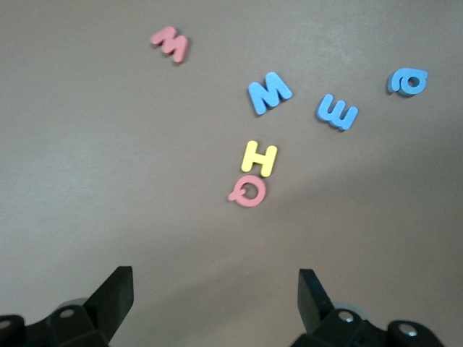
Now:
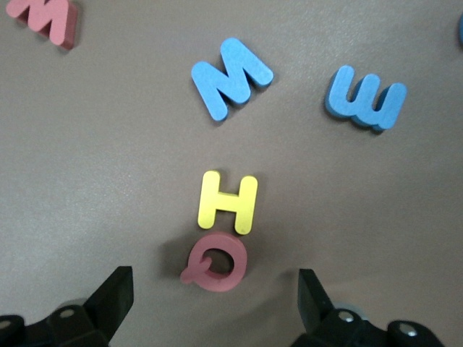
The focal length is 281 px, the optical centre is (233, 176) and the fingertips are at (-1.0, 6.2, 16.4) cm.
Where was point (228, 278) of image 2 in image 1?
[254, 200]
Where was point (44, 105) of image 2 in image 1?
[160, 94]
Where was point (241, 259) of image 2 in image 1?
[262, 190]
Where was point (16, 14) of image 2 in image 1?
[155, 42]
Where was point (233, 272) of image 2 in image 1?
[257, 197]
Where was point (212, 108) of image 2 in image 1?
[257, 107]
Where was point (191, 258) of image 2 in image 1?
[235, 187]
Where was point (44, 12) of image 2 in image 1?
[172, 43]
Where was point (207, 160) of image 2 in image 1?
[250, 135]
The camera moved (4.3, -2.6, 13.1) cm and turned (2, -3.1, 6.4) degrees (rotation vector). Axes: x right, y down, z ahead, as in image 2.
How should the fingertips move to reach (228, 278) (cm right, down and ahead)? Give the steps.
Match in image 1: (254, 200)
Lens distortion: small
Corrected for the turn = (254, 200) rotated by (-2, 3.1, -6.4) degrees = (273, 207)
Parallax in y = 207 - 278 = -71 px
Pixels from centre = 207 - 176 = 31 px
Depth = (focal length * move down - pixels from centre * move ahead) / parallax = (281 * (-2.6) - 31 * 13.1) / (-71) = (-730.6 - 406.1) / (-71) = -1136.7 / (-71) = 16.0 cm
Right of the camera = (x - centre x) * depth / focal length = (228 - 233) * 16.0 / 281 = -0.3 cm
Down from the camera = (y - centre y) * depth / focal length = (278 - 176) * 16.0 / 281 = 5.8 cm
Offset = (right, down, depth) - fingertips = (-0.3, 5.8, 16.0) - (-1.0, 6.2, 16.4) = (0.7, -0.4, -0.4) cm
Between the fingers? yes
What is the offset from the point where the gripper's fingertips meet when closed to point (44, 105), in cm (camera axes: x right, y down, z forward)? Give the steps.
Match in image 1: (160, 94)
Lens distortion: small
Corrected for the turn = (160, 94) rotated by (-2, 3.1, -6.4) degrees = (169, 113)
Parallax in x = 169 - 44 = 125 px
Pixels from centre = 169 - 233 = -64 px
Depth = (focal length * move right - pixels from centre * move ahead) / parallax = (281 * 4.3 - (-64) * 13.1) / 125 = (1208.3 - (-838.4)) / 125 = 2046.7 / 125 = 16.4 cm
Right of the camera ~ -11.2 cm
Down from the camera ~ -4.2 cm
Offset = (right, down, depth) - fingertips = (-11.2, -4.2, 16.4) - (-1.0, 6.2, 16.4) = (-10.2, -10.4, 0.0) cm
Between the fingers? no
